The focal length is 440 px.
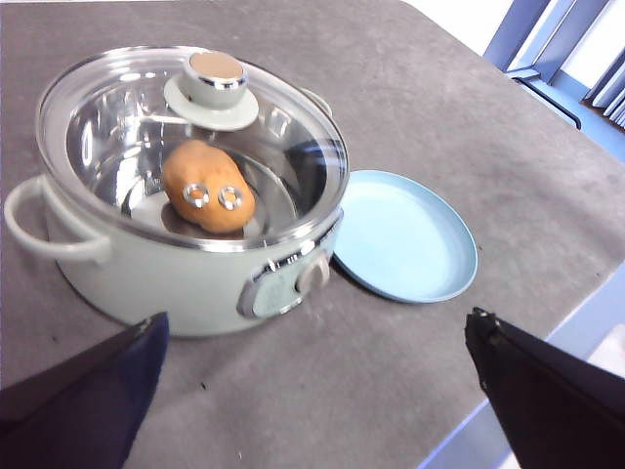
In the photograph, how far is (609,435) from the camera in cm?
7.8

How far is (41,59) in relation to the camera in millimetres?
582

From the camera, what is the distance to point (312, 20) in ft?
2.966

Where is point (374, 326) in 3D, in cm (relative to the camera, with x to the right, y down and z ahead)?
(5.6, 9.4, 45.3)

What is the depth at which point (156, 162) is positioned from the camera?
1.400 feet

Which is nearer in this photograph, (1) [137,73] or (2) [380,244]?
(1) [137,73]

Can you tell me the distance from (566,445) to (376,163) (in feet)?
1.866

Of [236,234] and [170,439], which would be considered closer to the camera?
[170,439]

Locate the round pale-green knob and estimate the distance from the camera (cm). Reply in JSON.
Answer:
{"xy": [216, 78], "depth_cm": 31.5}

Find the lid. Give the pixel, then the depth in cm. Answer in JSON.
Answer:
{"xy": [195, 147], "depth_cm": 39.7}

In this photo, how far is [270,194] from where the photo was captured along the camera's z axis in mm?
470

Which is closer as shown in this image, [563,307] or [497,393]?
[497,393]

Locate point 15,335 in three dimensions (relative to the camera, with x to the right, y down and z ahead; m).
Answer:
(-0.242, 0.080, 0.353)

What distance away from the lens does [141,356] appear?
111 mm

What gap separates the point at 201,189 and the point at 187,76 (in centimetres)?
9.1

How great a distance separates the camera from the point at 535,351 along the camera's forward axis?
102 millimetres

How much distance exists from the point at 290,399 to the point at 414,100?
23.61 inches

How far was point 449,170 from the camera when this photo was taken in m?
0.682

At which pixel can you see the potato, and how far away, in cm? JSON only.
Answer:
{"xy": [207, 186], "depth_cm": 37.0}

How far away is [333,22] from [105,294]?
78.3 cm
